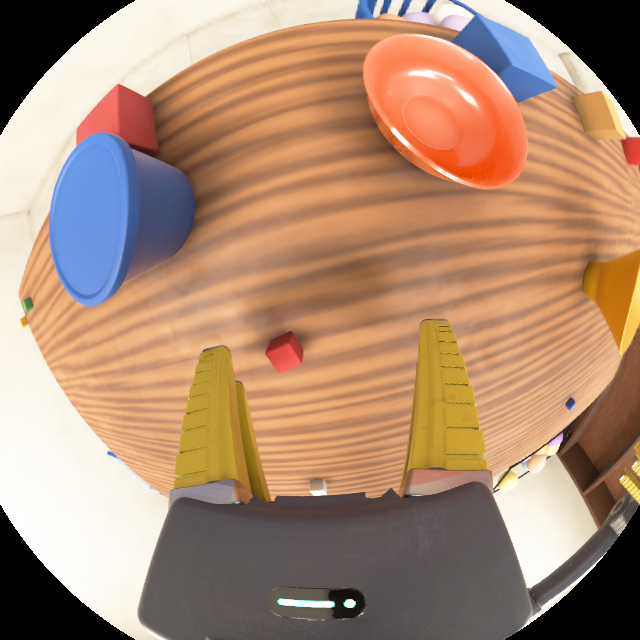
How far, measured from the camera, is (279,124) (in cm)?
11.3

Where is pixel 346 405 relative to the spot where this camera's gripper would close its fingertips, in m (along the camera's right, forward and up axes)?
(0.023, 0.069, -0.059)

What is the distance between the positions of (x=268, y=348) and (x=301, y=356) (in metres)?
0.03

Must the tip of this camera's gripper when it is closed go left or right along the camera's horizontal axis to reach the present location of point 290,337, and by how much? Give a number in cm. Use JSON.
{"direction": "left", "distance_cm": 2.6}

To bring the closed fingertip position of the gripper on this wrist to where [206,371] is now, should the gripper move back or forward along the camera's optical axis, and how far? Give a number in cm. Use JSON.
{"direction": "back", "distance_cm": 3.6}

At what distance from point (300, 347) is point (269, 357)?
2.7 centimetres

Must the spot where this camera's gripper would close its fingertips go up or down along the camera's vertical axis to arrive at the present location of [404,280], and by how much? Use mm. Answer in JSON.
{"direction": "up", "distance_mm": 58}

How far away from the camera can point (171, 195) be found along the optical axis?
0.10 metres

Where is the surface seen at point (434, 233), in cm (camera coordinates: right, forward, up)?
(8.7, 14.5, 6.6)

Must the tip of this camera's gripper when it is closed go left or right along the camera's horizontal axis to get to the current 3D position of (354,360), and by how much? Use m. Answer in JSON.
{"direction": "right", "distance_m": 0.026}

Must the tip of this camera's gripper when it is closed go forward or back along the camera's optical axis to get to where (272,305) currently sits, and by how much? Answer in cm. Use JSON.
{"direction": "forward", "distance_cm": 2.6}

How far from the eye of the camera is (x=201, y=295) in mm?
166

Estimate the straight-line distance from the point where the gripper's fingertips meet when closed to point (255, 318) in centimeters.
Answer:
7.0

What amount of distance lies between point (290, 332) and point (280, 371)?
0.03m

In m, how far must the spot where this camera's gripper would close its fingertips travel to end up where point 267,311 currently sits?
0.06

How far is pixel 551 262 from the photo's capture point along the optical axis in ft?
0.47

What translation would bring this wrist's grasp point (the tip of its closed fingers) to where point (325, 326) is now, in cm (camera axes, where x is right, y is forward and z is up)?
(0.1, 3.3, 2.2)

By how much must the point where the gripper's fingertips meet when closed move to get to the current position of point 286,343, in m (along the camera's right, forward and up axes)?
(-0.028, 0.015, 0.010)

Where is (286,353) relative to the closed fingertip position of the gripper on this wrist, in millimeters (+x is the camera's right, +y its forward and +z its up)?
(-29, 18, 3)

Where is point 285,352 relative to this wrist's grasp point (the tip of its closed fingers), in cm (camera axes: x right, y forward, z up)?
(-2.9, 1.7, 0.3)
